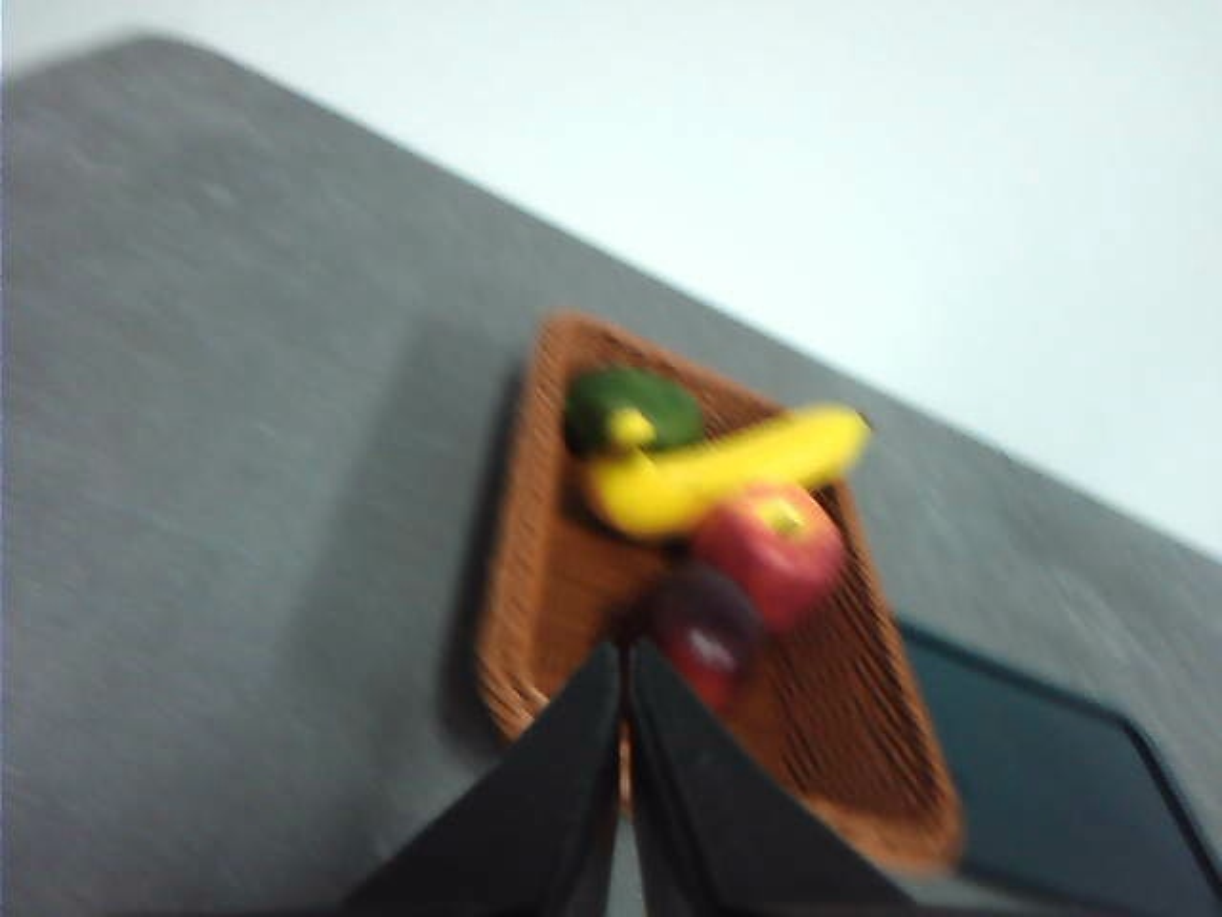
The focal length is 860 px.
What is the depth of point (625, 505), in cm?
39.7
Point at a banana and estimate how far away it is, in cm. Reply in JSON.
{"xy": [652, 497], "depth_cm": 40.2}
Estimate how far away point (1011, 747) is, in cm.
49.4
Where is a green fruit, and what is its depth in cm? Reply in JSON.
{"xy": [669, 421], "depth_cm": 45.8}
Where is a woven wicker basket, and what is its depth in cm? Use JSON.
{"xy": [829, 715], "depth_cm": 38.7}
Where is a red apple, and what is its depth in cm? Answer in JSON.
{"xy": [770, 535], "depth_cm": 39.1}
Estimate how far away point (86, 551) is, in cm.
30.1
